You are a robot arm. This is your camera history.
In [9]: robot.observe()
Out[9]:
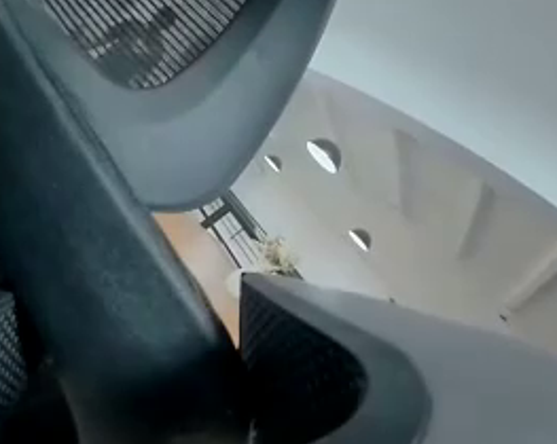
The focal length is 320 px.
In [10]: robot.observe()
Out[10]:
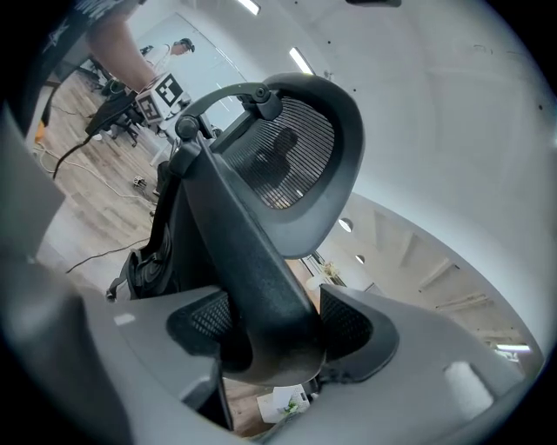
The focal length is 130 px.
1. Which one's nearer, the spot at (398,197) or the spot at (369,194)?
the spot at (398,197)
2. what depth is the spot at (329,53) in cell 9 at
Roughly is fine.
approximately 2.4 meters
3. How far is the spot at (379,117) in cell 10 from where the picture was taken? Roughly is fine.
approximately 1.7 meters
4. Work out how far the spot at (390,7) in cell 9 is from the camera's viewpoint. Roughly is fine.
approximately 2.4 meters
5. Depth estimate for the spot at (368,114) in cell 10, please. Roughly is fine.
approximately 1.9 meters
